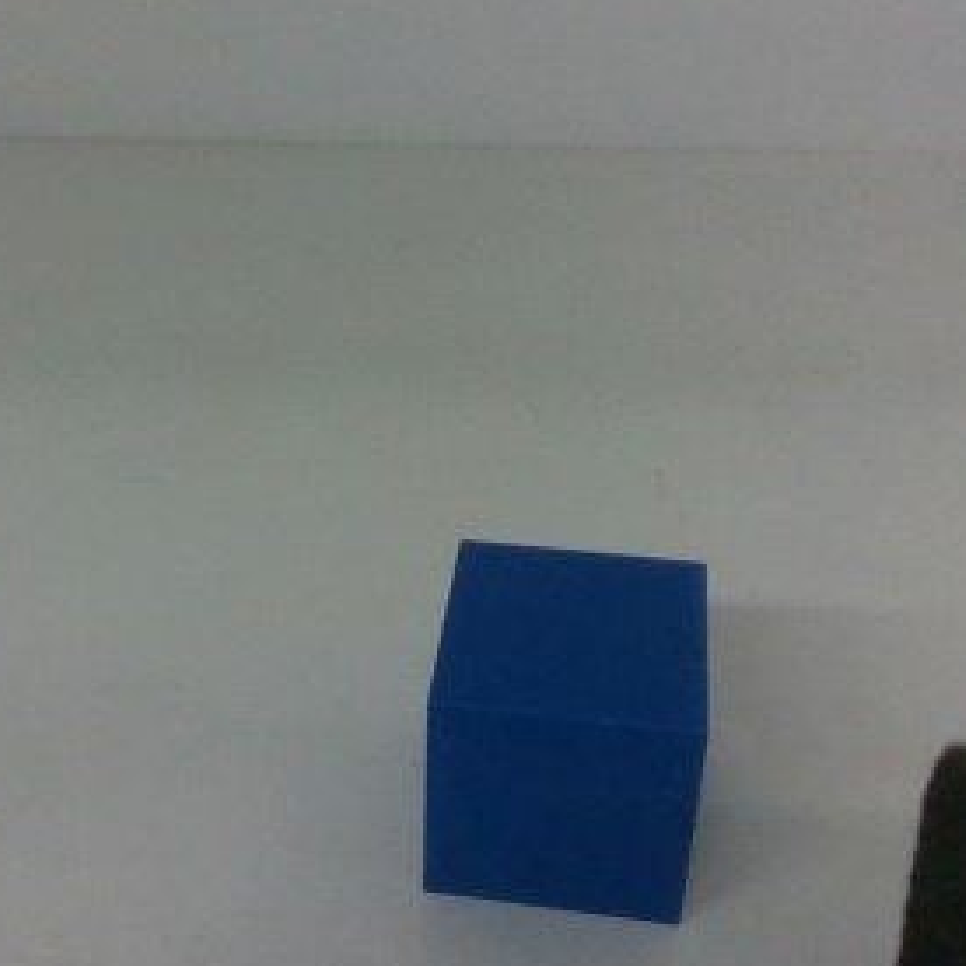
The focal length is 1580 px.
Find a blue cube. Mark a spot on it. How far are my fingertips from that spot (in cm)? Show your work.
Where the fingertips would meet: pixel (432, 863), depth ~ 11.9 cm
Blue cube: pixel (572, 656), depth ~ 28.9 cm
Forward = object depth - fingertip depth = 28.9 - 11.9 = 17.0 cm
Right of the fingertips ~ 3.5 cm
Down from the fingertips ~ 0.8 cm
Distance = sqrt(forward**2 + right**2 + down**2) = sqrt(17.0**2 + 3.5**2 + 0.8**2) = 17.4 cm
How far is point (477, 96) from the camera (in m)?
0.62
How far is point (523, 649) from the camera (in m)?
0.29
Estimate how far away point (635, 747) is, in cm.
27.6
